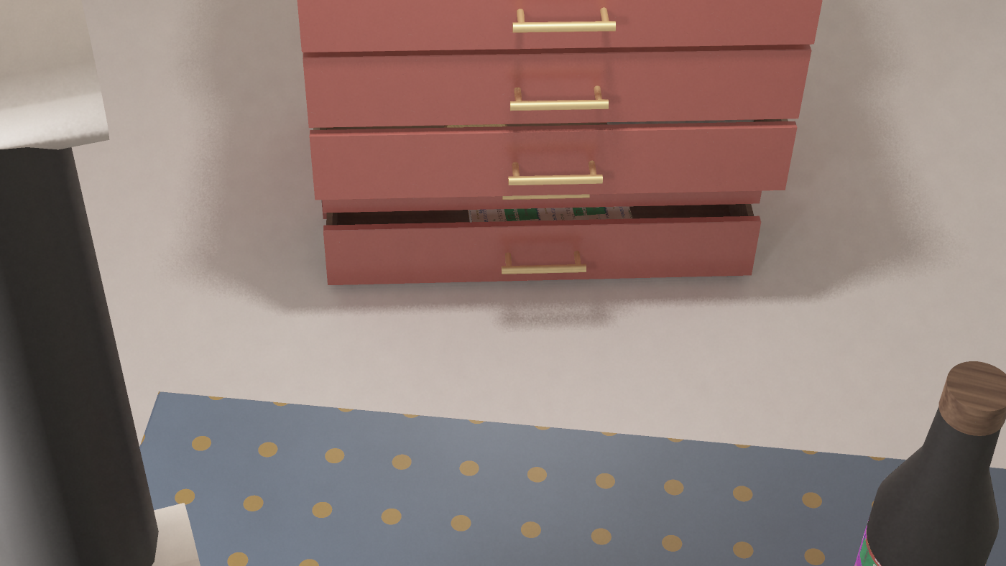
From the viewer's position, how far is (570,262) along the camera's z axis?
7.007 ft

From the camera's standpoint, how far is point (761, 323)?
2119 mm

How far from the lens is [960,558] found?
74.7 centimetres

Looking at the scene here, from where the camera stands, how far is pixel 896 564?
0.763m

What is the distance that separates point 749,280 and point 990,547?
143.1 cm

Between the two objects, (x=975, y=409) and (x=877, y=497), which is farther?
(x=877, y=497)

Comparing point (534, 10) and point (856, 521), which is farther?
point (534, 10)

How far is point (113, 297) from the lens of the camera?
213.1 centimetres

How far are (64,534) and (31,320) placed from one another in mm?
97

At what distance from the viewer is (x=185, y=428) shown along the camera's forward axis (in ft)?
3.204

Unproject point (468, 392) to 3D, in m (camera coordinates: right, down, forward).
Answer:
(-0.044, 0.141, 2.021)

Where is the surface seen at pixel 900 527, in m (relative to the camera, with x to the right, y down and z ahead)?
(0.190, 0.117, 0.752)

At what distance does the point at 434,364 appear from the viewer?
2.055m

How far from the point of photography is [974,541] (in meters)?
0.745

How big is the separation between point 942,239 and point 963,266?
5.9cm

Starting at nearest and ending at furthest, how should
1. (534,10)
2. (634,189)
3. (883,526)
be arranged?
(883,526), (534,10), (634,189)

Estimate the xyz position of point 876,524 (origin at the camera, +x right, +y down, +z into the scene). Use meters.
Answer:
(0.183, 0.119, 0.768)

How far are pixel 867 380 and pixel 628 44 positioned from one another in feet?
1.912

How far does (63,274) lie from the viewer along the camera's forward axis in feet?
1.869

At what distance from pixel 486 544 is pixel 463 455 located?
0.224 feet

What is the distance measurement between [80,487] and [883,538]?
38.5 centimetres

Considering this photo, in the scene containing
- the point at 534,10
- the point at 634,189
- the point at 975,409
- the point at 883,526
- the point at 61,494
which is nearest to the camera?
the point at 61,494

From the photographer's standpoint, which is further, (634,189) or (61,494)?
(634,189)
